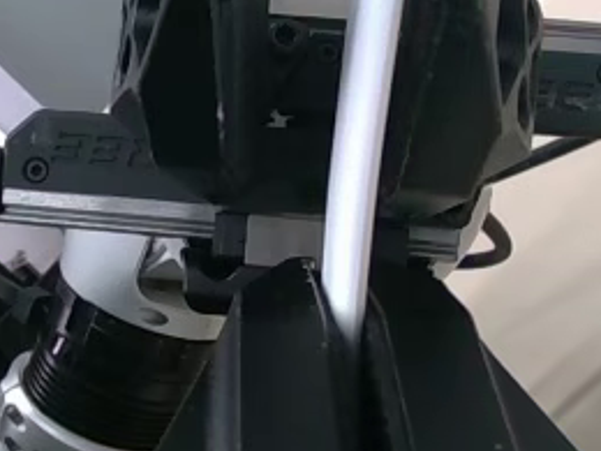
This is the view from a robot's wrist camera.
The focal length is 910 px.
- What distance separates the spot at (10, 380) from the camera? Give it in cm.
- 28.2 cm
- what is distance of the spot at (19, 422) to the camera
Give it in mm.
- 268 mm
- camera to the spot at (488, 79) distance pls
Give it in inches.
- 3.5 in
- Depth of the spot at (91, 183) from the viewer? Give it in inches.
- 5.7 in
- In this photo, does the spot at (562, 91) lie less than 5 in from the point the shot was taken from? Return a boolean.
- false
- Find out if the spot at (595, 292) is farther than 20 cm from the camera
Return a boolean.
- true
